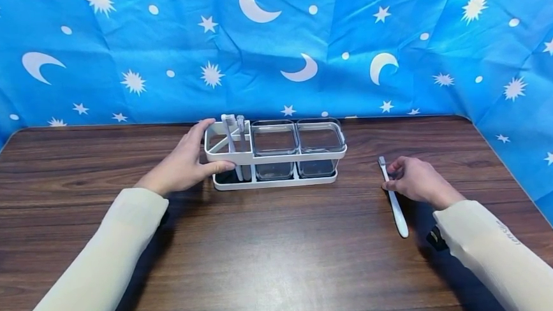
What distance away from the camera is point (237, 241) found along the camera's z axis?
477mm

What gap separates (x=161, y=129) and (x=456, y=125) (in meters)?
0.66

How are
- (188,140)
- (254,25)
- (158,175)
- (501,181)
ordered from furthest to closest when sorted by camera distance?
(501,181)
(254,25)
(188,140)
(158,175)

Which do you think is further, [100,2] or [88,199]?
[88,199]

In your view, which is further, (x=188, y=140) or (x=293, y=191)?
(x=293, y=191)

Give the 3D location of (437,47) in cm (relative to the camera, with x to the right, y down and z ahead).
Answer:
(30.1, -22.3, 56.9)

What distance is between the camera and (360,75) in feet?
1.96

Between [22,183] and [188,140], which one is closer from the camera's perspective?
[188,140]

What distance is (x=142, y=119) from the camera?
0.66 m

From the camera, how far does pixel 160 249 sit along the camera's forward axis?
0.47m

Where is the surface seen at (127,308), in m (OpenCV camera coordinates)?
(-0.203, 0.232, 0.402)

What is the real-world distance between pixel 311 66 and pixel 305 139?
16.5 centimetres

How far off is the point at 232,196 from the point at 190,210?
0.249 ft

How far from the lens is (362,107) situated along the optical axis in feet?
2.11

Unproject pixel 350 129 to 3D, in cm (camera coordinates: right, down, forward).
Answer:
(16.7, -6.4, 67.8)

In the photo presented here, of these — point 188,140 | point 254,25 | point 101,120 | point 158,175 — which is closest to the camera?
point 158,175

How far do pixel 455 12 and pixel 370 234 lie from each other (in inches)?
17.84

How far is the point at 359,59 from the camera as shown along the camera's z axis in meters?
0.58

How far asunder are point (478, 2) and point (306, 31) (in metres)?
0.30

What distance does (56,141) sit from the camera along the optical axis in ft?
2.07

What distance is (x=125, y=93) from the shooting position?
1.961 feet

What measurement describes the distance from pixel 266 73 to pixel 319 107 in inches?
5.20

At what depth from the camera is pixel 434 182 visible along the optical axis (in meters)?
0.44
